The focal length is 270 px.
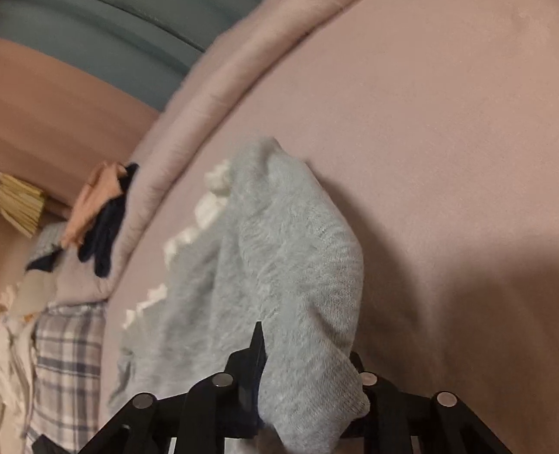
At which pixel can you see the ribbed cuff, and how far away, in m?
(350, 389), 0.064 m

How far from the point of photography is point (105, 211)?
2.002 ft

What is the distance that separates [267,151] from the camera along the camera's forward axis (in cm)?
18.6

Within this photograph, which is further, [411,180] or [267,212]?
[267,212]

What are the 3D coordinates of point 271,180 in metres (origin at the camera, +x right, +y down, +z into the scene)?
(-0.005, -0.029, 0.164)

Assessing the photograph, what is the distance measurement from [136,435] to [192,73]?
1213mm

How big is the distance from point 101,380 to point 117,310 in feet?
0.818

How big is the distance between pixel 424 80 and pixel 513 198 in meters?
0.114

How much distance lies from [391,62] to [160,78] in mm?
1194

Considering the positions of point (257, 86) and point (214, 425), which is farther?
point (257, 86)

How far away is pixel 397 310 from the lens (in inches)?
4.13

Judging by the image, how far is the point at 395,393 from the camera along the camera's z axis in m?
0.063

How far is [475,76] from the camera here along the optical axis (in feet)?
0.382

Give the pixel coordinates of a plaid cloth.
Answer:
(65,354)

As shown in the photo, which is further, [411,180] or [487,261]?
[411,180]

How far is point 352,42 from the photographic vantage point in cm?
25.6

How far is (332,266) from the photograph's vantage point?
3.83 inches

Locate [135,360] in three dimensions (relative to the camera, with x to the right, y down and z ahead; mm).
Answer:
(-171, 148, 249)

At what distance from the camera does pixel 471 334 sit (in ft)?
0.248
